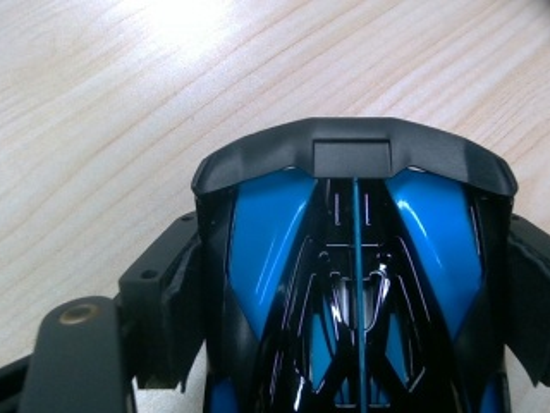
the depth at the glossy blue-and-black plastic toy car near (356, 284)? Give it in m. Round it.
Depth: 0.07 m.

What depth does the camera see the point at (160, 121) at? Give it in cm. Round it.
Somewhere near 14 cm.

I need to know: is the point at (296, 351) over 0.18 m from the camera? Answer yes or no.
no

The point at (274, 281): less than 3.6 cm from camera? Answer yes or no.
no

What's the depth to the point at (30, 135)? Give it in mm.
Estimated at 140 mm.

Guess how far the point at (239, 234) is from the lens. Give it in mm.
I'd say 79 mm.

